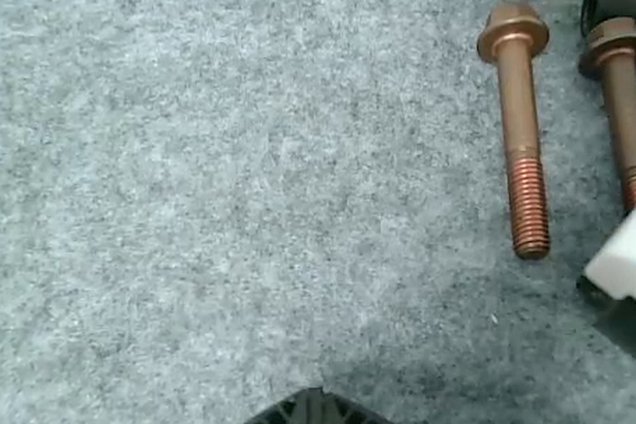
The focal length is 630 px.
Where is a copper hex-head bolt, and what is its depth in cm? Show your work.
Location: (513, 35)
Edge pixels: (513, 3), (513, 236)
Apparent size = 236 − 3 = 233 px
Actual size ≈ 6.9 cm
Depth = focal length × actual size ÷ apparent size = 630 × 6.9 ÷ 233 = 18.7 cm
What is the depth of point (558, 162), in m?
0.184
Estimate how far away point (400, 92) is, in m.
0.193
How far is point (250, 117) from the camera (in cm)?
19.2
